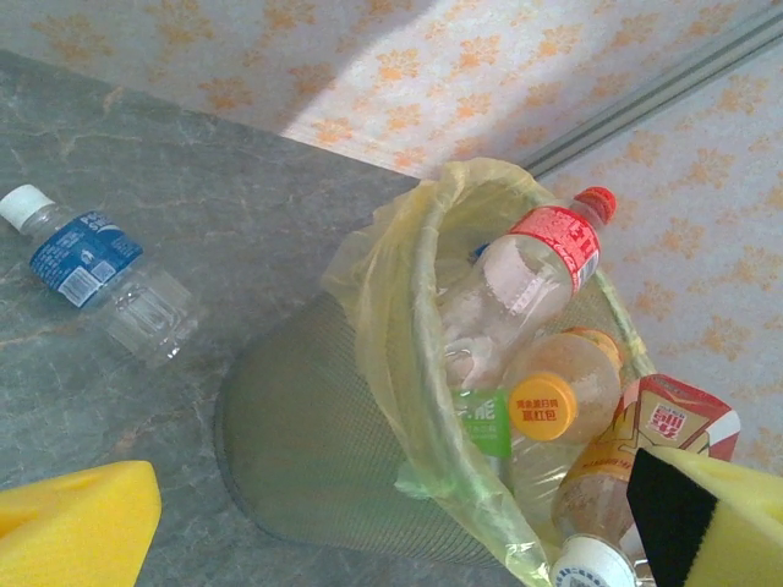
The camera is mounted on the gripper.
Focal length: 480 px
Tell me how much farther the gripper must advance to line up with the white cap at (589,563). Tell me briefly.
Close to 6.4 cm.
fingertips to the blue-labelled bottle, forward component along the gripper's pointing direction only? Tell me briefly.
24.5 cm more.
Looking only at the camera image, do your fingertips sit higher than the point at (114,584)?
Yes.
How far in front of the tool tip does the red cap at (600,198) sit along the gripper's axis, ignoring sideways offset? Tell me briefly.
29.8 cm.
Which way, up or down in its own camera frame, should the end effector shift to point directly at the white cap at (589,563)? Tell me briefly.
Looks like down.
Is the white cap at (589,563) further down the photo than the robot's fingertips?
Yes.
